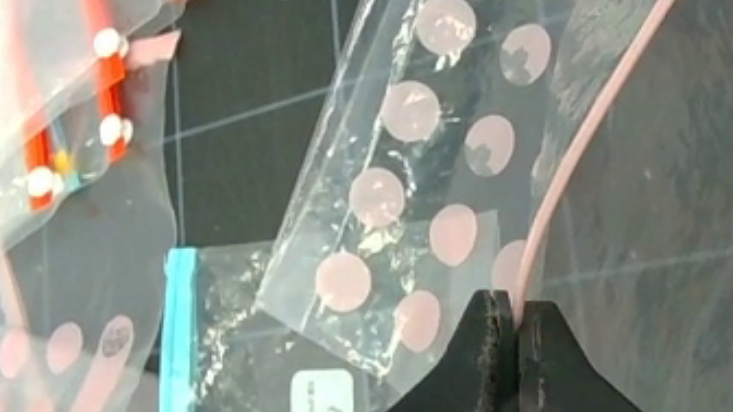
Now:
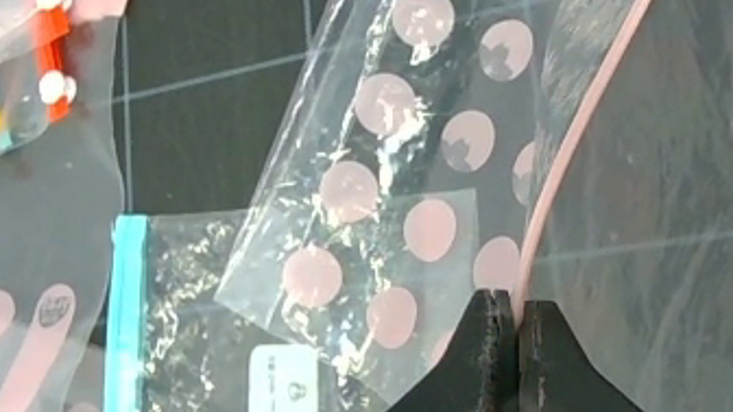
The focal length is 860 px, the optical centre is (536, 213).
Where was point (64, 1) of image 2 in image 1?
[120, 48]
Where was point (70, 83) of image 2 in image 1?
[127, 125]
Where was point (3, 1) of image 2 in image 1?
[68, 52]
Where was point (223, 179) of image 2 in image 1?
[264, 211]
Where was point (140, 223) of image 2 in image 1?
[190, 255]
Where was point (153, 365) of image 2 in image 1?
[205, 391]
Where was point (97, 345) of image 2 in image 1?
[151, 372]
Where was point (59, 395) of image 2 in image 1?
out of view
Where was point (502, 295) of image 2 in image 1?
on the gripper
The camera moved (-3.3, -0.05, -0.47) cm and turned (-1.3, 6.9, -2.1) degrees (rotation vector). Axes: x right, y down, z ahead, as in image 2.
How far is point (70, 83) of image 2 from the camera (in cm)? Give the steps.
In image 1: (127, 125)
Lens distortion: small
Without the rotation = (127, 125) rotated by (1.3, -6.9, 2.1) degrees = (-6, 80)
Disparity in x = -6 - 70 = -76 px
Pixels from centre = -6 - 536 = -542 px
Depth = (focal length * move right - pixels from centre * move ahead) / disparity = (860 * (-3.3) - (-542) * (-0.47)) / (-76) = (-2838 - 254.74) / (-76) = -3092.74 / (-76) = 40.7 cm
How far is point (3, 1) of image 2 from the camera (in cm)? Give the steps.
In image 1: (68, 52)
Lens distortion: too large to triangulate
Depth ≈ 43.2 cm
